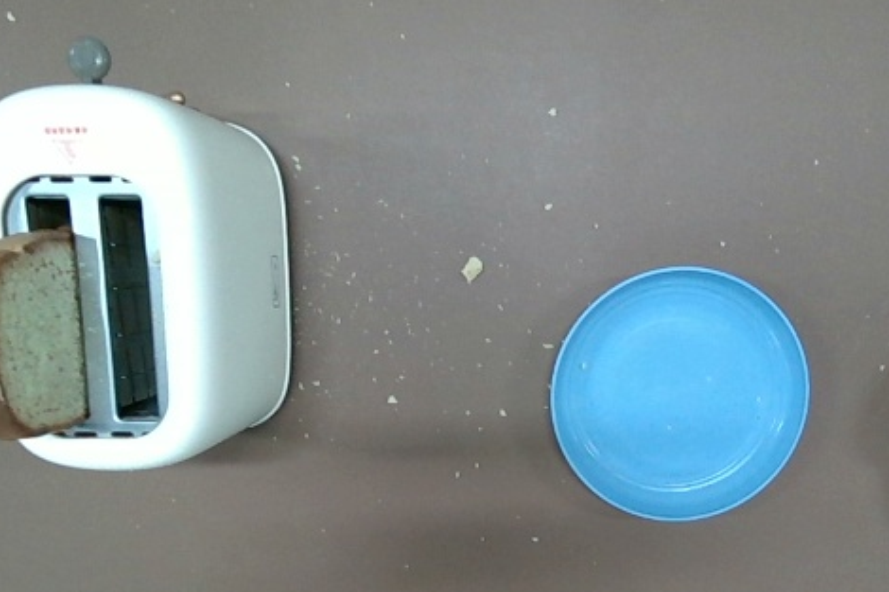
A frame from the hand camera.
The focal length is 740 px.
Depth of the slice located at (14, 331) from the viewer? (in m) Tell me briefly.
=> Maybe 0.364 m.
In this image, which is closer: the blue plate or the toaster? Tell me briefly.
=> The toaster, I think.
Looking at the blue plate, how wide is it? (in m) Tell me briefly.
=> Just about 0.198 m.
